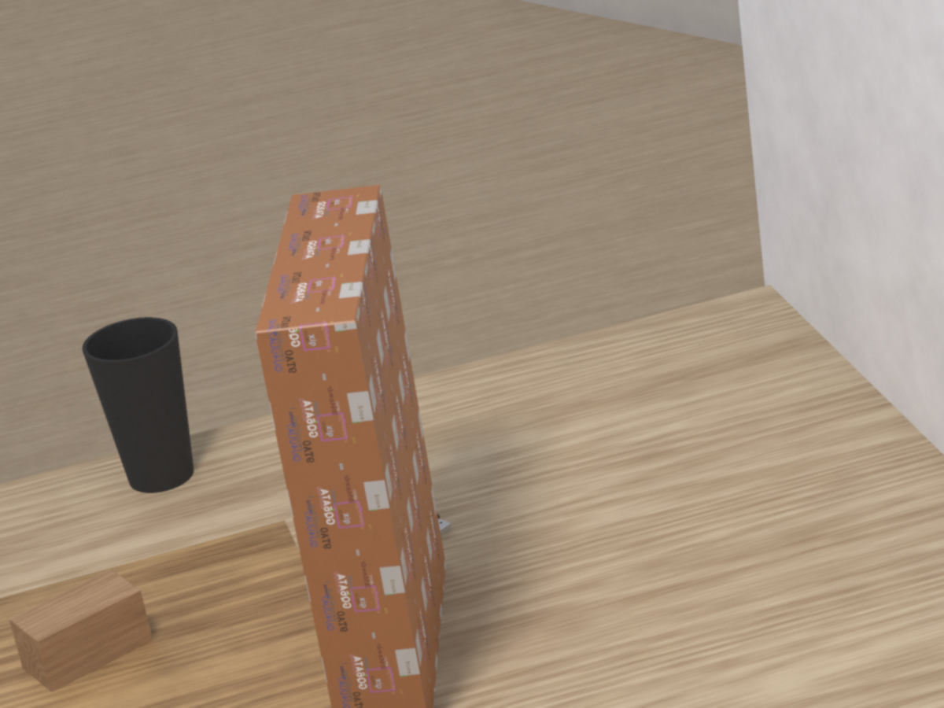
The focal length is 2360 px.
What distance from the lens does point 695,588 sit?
1.466 metres

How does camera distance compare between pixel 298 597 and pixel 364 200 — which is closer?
pixel 364 200

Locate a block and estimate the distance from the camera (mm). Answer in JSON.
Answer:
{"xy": [81, 629], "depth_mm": 1462}

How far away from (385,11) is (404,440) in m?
3.680

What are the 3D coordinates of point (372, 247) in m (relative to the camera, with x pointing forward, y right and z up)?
(1.343, -0.057, 0.061)

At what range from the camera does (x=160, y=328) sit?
1.665m

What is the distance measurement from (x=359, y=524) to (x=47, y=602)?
27.9 cm

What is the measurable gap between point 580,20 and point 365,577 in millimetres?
3542

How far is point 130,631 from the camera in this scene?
1.486 m

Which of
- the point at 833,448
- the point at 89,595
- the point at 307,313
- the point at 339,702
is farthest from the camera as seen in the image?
the point at 833,448

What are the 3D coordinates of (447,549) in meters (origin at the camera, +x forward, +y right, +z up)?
(1.548, -0.016, -0.128)

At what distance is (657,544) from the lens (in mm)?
1517

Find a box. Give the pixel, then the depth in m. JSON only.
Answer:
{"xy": [354, 450], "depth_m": 1.282}

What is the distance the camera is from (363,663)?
1346 mm

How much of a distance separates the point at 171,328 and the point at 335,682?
38.5 centimetres

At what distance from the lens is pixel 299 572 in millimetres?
1547

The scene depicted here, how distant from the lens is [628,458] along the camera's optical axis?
1620 millimetres

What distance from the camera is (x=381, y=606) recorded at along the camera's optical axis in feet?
4.357

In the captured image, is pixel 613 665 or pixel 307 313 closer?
pixel 307 313
